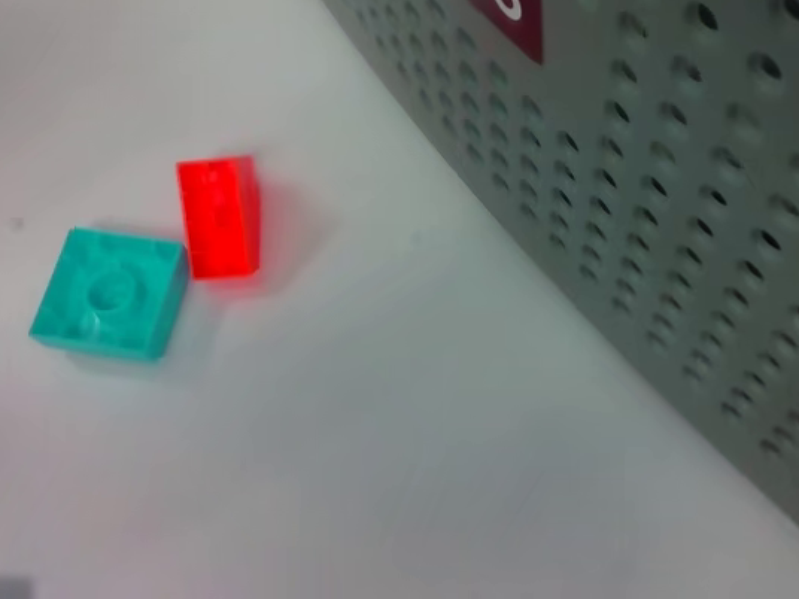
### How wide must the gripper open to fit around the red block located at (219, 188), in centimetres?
1.9

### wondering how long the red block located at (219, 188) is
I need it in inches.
1.2

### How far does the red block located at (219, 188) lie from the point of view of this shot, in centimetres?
23.4

